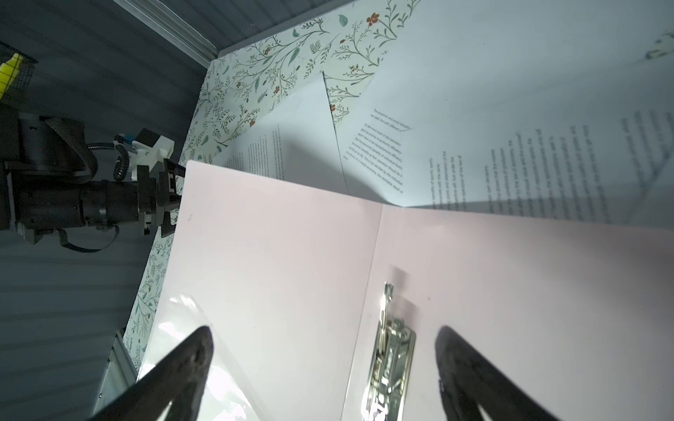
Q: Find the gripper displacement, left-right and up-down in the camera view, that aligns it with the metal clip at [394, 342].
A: 0.067 m to the right, then 0.121 m down
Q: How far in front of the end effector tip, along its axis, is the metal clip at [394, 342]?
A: approximately 0.081 m
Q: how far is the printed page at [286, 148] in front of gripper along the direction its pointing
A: approximately 0.310 m
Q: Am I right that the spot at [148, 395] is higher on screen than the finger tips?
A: no
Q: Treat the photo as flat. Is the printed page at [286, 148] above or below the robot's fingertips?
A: above
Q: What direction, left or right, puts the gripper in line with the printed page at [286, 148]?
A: left
